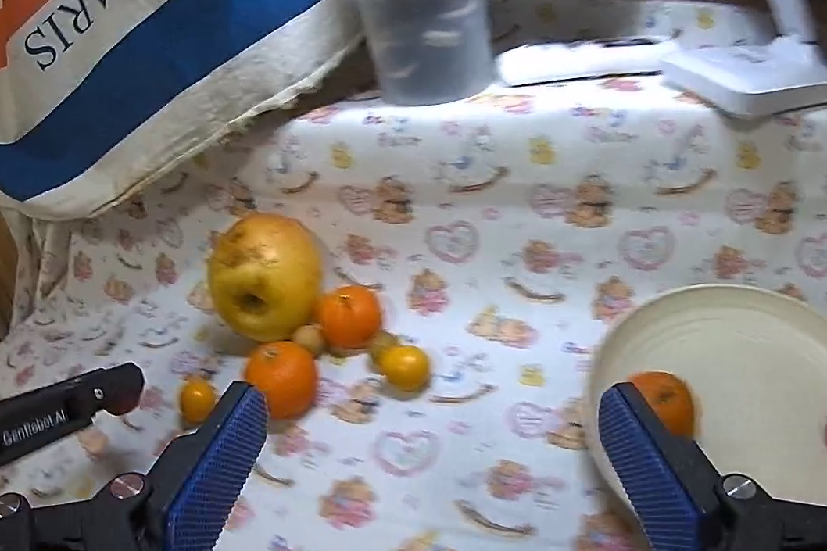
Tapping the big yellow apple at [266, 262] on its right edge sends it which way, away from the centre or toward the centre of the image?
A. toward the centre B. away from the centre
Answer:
B.
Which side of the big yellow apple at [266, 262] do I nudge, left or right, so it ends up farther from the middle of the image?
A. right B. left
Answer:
A.
